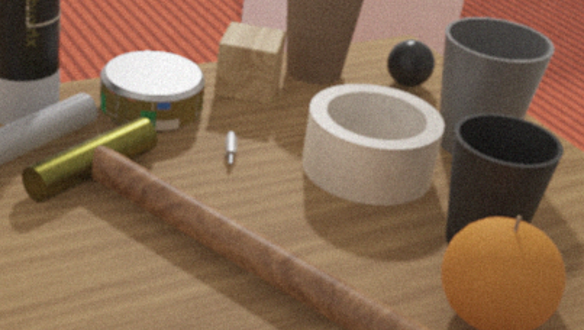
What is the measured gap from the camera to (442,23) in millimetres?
2654

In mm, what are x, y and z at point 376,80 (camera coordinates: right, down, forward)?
(76, -77, 936)

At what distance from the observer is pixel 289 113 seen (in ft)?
2.82

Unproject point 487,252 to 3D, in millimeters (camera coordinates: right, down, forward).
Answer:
(114, 51, 613)

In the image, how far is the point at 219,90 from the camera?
34.18 inches

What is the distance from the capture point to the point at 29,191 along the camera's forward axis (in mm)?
702

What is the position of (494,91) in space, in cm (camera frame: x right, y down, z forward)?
(15.3, -5.6, 78.7)

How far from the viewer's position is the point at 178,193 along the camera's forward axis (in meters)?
0.69

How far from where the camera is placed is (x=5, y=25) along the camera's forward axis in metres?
0.74

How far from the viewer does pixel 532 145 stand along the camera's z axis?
28.10 inches

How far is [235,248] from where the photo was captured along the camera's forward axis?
655mm

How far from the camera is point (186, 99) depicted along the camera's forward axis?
0.80 metres
